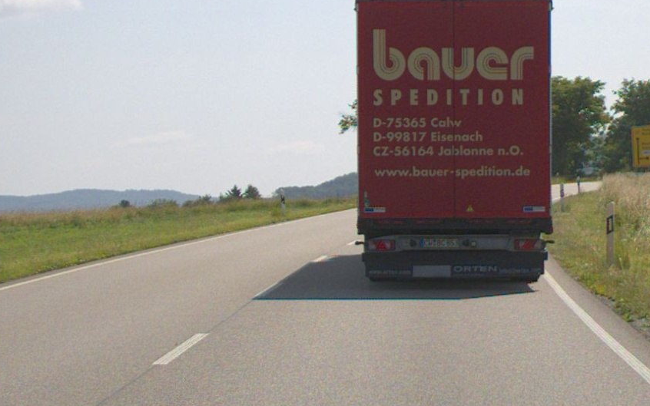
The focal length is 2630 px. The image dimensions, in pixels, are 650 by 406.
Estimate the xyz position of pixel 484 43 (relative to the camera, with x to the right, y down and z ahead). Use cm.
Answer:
(204, -203, 3360)

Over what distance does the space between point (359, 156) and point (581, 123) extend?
9.43 ft

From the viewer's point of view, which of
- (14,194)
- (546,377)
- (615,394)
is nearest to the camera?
(615,394)

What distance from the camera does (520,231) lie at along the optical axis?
110ft

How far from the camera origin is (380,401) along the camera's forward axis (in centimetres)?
1803

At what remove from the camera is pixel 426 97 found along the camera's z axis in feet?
110

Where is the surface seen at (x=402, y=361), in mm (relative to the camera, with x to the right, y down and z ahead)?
(645, 1297, 21708)

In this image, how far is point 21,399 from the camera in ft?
60.0

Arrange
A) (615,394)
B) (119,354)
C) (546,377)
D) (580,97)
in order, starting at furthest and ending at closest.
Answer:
(580,97), (119,354), (546,377), (615,394)

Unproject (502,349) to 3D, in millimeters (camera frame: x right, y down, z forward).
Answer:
(1576, 1295, 23341)

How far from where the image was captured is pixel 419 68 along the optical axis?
110 feet

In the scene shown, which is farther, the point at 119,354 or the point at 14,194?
the point at 14,194

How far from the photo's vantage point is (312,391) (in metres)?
18.9

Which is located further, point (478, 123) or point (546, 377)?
point (478, 123)

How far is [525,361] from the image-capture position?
21.9 m

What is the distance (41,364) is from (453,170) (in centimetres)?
1236

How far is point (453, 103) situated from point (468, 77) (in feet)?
1.23

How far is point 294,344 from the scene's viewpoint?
945 inches

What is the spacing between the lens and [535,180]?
1324 inches

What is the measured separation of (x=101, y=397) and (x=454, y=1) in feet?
52.6

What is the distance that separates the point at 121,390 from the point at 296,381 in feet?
4.71

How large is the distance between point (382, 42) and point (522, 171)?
2430 mm

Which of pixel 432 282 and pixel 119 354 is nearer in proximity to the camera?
pixel 119 354
